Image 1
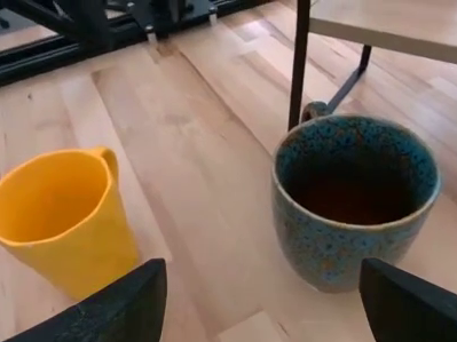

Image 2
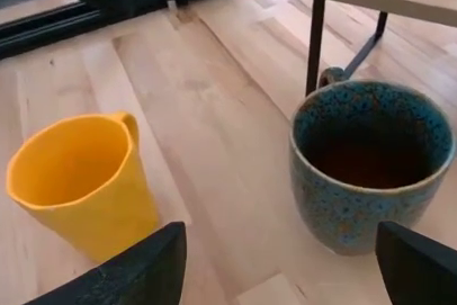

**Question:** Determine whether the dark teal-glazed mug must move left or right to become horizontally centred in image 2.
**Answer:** left

